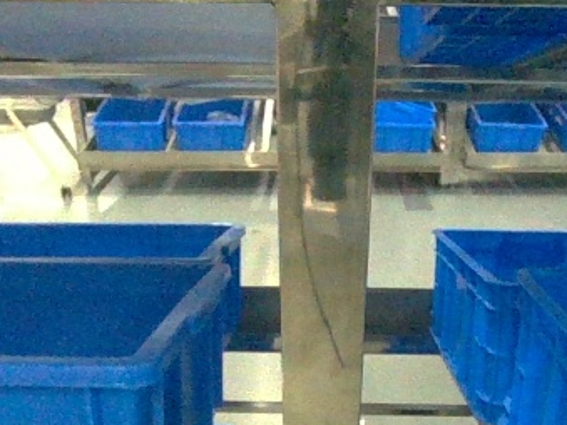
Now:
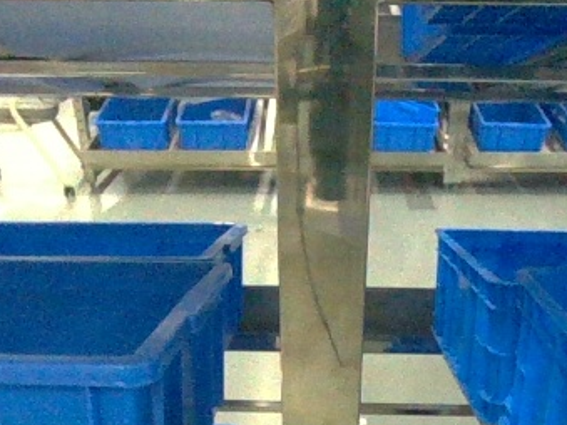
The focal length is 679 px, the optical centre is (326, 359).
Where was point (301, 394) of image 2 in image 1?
[302, 394]
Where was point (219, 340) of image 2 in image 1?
[218, 341]
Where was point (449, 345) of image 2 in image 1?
[447, 345]
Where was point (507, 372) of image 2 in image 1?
[506, 372]
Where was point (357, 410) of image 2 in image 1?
[357, 411]
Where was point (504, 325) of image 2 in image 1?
[503, 325]
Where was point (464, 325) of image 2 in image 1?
[462, 325]
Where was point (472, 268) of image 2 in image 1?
[471, 269]
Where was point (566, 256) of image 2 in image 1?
[563, 257]
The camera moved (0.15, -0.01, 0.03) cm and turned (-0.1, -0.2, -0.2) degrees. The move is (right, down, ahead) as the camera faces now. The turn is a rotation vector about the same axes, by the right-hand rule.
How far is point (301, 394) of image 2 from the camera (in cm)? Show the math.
In image 1: (302, 394)
Lens distortion: small
Without the rotation = (302, 394) rotated by (0.1, 0.2, 0.2) degrees = (304, 393)
Shift in x = 304 − 301 = 3 px, too small to triangulate
Depth ≈ 31.7 cm
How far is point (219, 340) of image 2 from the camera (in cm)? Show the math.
In image 1: (218, 341)
Lens distortion: small
Without the rotation = (218, 341) rotated by (0.1, 0.2, 0.2) degrees = (220, 339)
Shift in x = 220 − 219 = 1 px, too small to triangulate
Depth ≈ 71.8 cm
